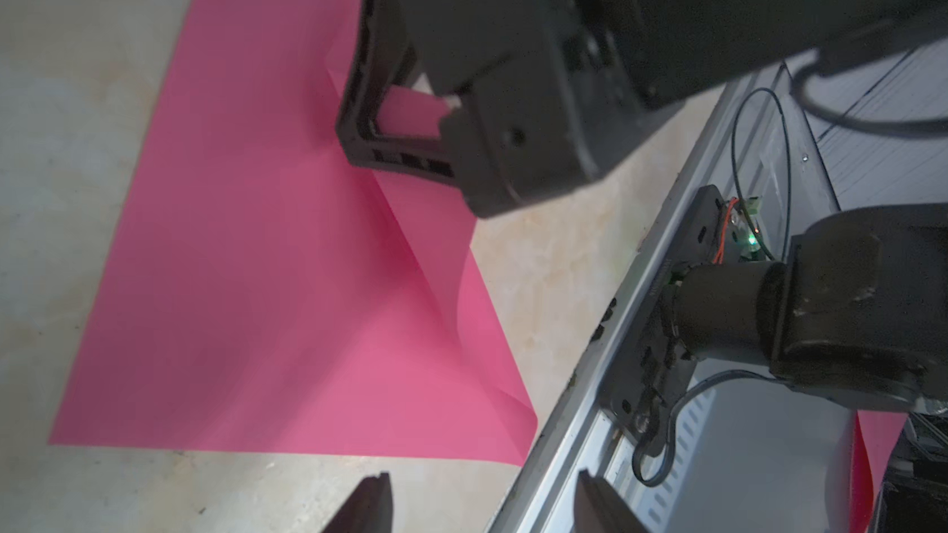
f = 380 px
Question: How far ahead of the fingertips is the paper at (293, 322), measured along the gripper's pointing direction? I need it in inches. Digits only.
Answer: 2.6

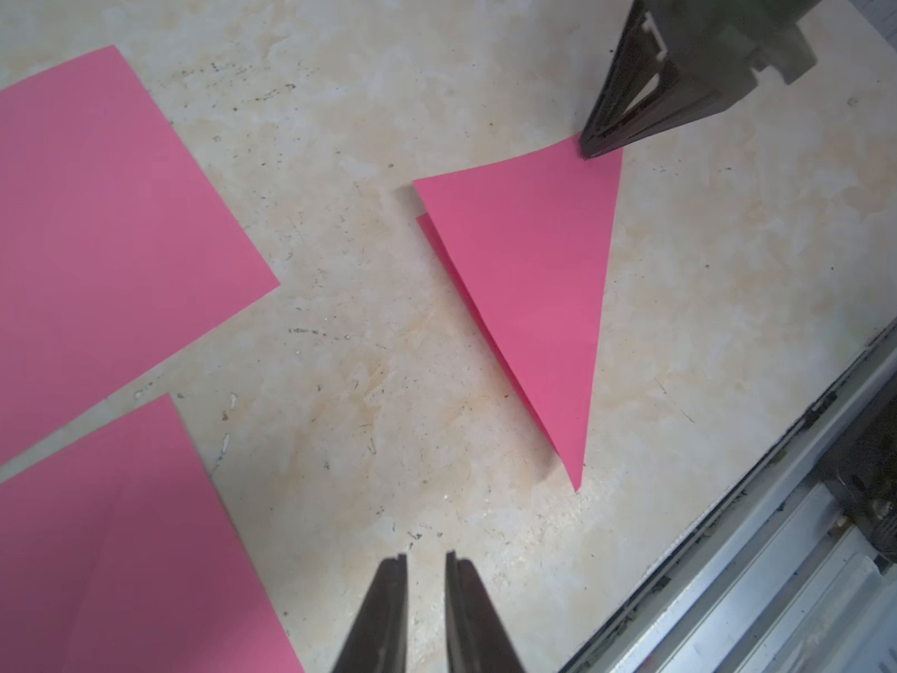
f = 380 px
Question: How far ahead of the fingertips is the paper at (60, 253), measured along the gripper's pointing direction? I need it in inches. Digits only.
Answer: 5.6

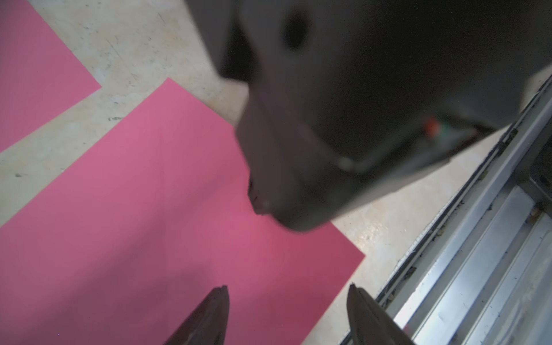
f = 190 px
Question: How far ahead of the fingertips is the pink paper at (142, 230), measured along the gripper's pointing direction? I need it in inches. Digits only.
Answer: 1.5

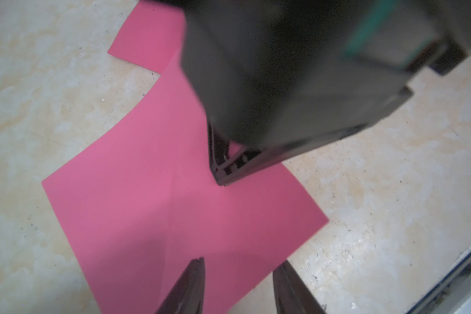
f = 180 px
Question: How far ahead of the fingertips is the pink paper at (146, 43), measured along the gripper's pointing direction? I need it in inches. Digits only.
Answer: 6.8

